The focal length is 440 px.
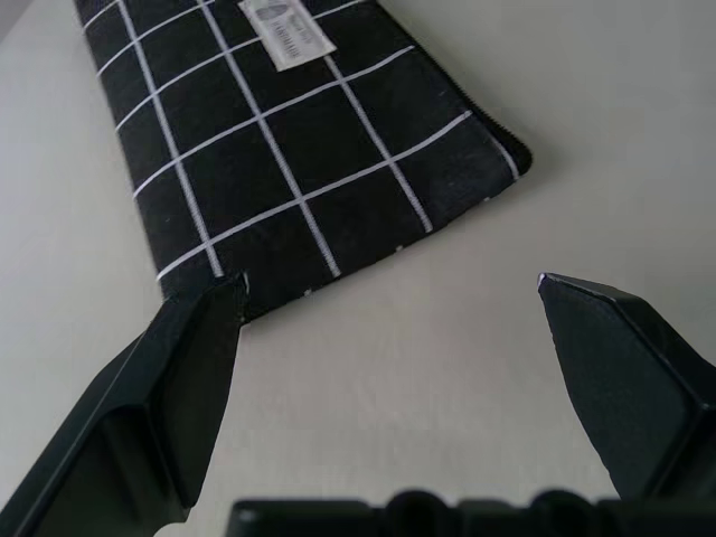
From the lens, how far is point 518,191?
0.532ft

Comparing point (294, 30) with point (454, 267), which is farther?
point (294, 30)

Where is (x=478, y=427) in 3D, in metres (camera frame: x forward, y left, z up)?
(0.134, -0.037, -0.048)

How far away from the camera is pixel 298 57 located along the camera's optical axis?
0.20 metres

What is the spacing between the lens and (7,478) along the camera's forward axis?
149 mm

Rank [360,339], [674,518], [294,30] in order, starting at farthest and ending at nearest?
[294,30] → [360,339] → [674,518]

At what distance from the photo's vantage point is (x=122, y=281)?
0.17m

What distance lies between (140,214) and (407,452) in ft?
0.46

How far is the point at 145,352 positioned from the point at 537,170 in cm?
14.9

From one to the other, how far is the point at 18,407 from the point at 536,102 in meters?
0.23

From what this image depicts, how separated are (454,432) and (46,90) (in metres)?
0.26

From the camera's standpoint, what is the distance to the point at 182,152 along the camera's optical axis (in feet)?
0.61

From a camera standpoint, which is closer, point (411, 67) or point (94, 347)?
point (94, 347)

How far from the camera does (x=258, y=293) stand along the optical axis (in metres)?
0.16

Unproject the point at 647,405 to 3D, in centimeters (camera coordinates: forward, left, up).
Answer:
(6.7, -4.5, -2.1)

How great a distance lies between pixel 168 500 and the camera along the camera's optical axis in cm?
6.8

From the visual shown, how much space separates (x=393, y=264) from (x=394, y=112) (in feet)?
0.22

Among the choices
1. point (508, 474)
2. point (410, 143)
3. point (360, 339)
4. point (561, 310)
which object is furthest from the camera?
point (410, 143)

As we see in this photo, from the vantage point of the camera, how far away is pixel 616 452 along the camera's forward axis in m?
0.08

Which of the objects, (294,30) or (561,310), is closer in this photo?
(561,310)

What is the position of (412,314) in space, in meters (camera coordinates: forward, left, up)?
(0.152, -0.019, -0.015)

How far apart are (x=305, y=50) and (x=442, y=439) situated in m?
0.18

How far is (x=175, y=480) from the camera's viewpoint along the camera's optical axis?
67mm
